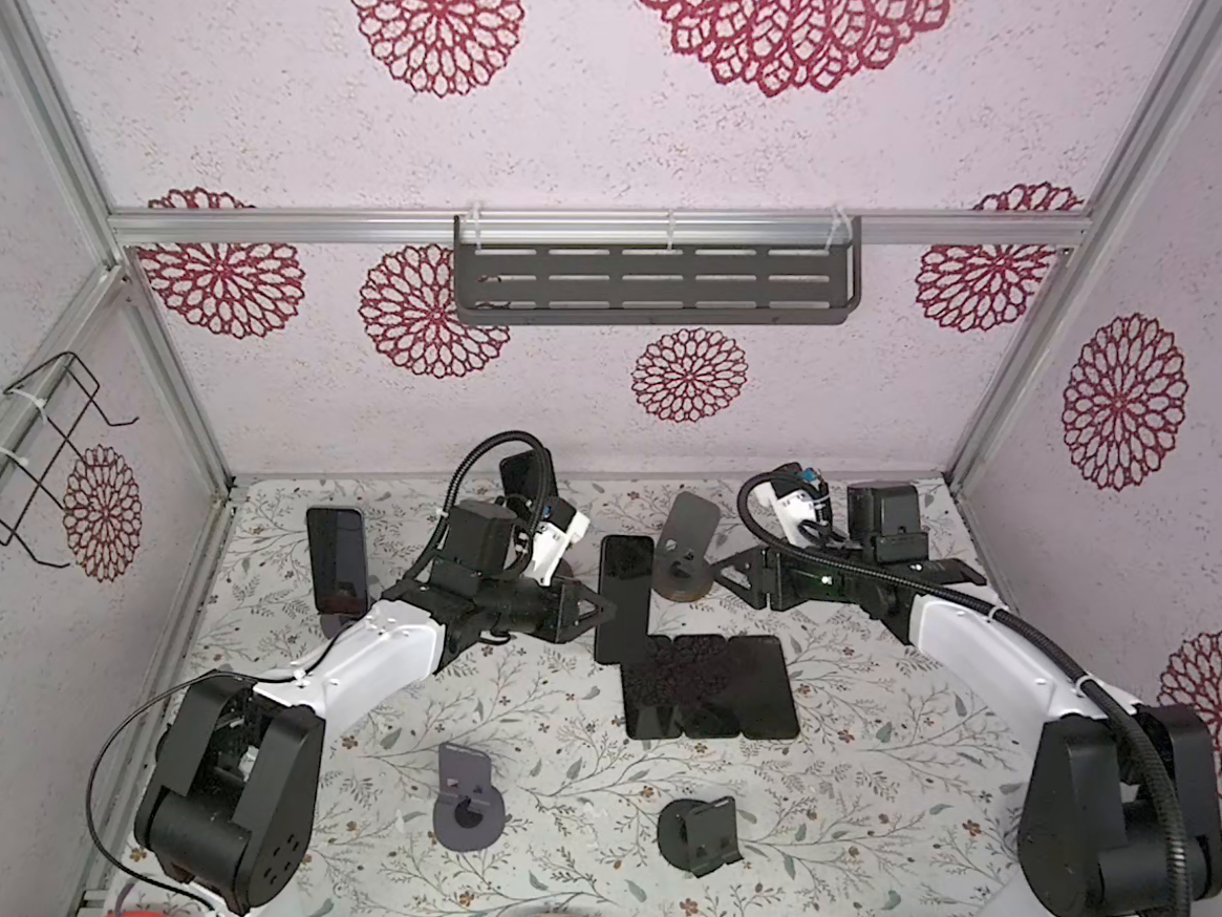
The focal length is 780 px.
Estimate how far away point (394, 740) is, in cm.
95.9
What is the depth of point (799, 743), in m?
0.957
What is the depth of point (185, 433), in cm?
117.3
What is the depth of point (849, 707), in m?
0.984
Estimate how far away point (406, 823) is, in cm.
89.1
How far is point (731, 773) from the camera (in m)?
0.932
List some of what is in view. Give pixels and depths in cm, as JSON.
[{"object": "back centre-right black phone", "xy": [766, 703], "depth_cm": 98.2}, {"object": "front right black phone", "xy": [765, 704], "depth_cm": 98.1}, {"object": "front left grey round stand", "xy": [470, 810], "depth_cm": 84.7}]
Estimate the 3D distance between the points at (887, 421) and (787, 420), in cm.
16.2
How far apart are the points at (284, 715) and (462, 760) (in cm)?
35.9
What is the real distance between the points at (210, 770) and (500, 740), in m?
0.483
